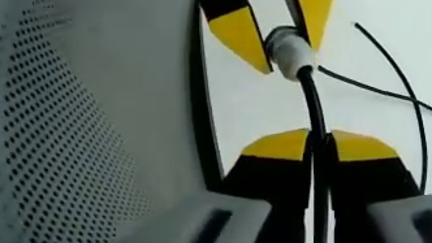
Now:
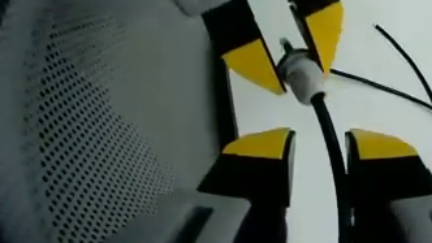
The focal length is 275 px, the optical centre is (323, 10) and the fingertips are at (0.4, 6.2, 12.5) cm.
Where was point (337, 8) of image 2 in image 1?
out of view
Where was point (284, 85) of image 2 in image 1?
[270, 62]
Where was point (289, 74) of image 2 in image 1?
[276, 49]
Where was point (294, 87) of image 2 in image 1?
[281, 62]
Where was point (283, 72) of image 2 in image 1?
[269, 47]
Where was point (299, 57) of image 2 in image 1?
[287, 33]
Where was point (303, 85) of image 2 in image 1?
[290, 57]
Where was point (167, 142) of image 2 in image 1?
[142, 139]
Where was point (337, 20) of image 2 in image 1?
out of view
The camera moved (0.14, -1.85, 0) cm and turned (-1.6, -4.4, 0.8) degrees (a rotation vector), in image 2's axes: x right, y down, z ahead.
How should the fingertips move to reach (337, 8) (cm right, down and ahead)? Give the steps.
In image 1: out of view, so can't triangulate
Depth by eye ~ 13.1 cm
Right of the camera = (x - centre x) * depth / focal length = (337 - 323) * 13.1 / 275 = 0.7 cm
Down from the camera = (y - centre y) * depth / focal length = (8 - 10) * 13.1 / 275 = -0.1 cm
From the fingertips = (right, down, depth) - fingertips = (0.7, -0.1, 13.1) - (0.4, 6.2, 12.5) = (0.3, -6.3, 0.6) cm
Is that point where the fingertips would close? no
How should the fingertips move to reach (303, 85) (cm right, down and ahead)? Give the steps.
In image 1: (290, 57)
Lens distortion: small
With the camera's turn undone = (290, 57) rotated by (1.6, 4.4, -0.8) degrees = (312, 49)
Disparity in y = 49 - 85 = -36 px
Pixels from centre = 49 - 10 = 39 px
Depth = (focal length * move down - pixels from centre * move ahead) / disparity = (275 * (-1.85) - 39 * 0) / (-36) = (-508.75 - 0) / (-36) = -508.75 / (-36) = 14.1 cm
Right of the camera = (x - centre x) * depth / focal length = (303 - 323) * 14.1 / 275 = -1.0 cm
Down from the camera = (y - centre y) * depth / focal length = (85 - 10) * 14.1 / 275 = 3.8 cm
From the fingertips = (right, down, depth) - fingertips = (-1.0, 3.8, 14.1) - (0.4, 6.2, 12.5) = (-1.4, -2.4, 1.6) cm
Is that point where the fingertips would close? no
